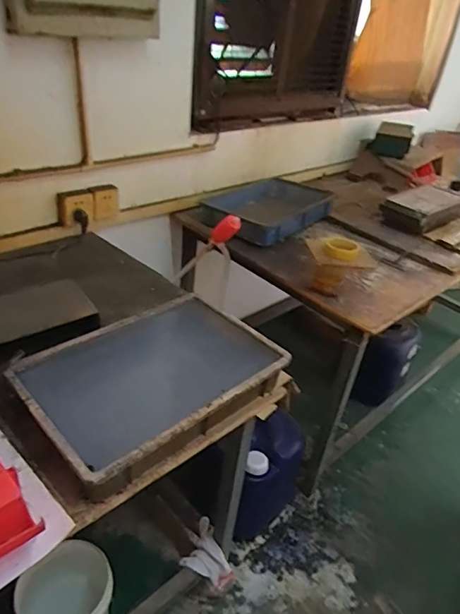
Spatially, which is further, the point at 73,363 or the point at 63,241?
the point at 63,241

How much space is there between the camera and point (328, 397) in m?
1.429

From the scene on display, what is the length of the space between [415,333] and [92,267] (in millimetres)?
1387

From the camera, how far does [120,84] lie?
1.306 meters

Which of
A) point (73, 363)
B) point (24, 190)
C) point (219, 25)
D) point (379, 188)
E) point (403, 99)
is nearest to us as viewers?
point (73, 363)

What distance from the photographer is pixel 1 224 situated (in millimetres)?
1246

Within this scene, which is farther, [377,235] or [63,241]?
[377,235]

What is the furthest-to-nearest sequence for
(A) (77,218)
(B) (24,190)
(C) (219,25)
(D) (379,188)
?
1. (D) (379,188)
2. (C) (219,25)
3. (A) (77,218)
4. (B) (24,190)

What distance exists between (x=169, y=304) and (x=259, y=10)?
50.08 inches

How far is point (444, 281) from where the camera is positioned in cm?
147.5

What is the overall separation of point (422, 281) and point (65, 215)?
1076mm

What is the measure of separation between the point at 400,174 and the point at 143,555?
1.888m

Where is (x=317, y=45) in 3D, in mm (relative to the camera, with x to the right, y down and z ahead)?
(339, -1017, 1833)

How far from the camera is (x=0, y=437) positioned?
0.760 meters

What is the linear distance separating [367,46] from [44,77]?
1.526 m

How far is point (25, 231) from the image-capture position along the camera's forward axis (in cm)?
129.8

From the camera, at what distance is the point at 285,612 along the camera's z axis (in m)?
1.366

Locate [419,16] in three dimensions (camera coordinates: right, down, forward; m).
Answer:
(0.927, -1.421, 2.305)

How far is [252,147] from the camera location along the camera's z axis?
1.766m

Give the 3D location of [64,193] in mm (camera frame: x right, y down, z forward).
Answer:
(-458, -315, 1304)

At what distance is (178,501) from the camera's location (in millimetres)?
1520

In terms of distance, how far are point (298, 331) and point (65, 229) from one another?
1811mm

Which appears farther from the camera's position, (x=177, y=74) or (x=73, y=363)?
(x=177, y=74)
